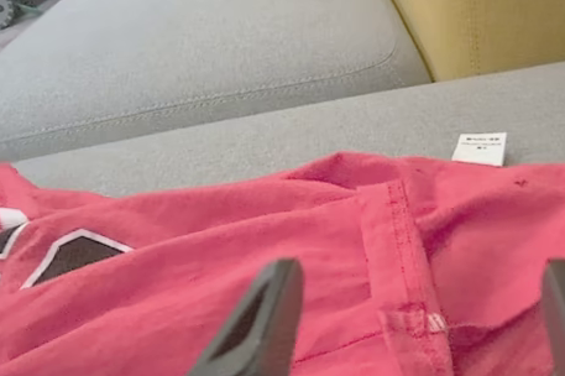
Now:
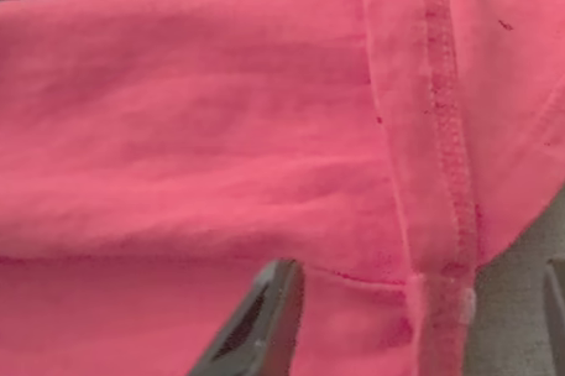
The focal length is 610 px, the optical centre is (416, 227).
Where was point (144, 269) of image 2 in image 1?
out of view
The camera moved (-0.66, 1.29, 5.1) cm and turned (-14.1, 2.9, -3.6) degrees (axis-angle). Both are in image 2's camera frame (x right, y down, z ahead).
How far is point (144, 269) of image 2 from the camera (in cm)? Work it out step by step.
Same point in image 1: out of view, so can't triangulate
Estimated depth ≈ 14.2 cm
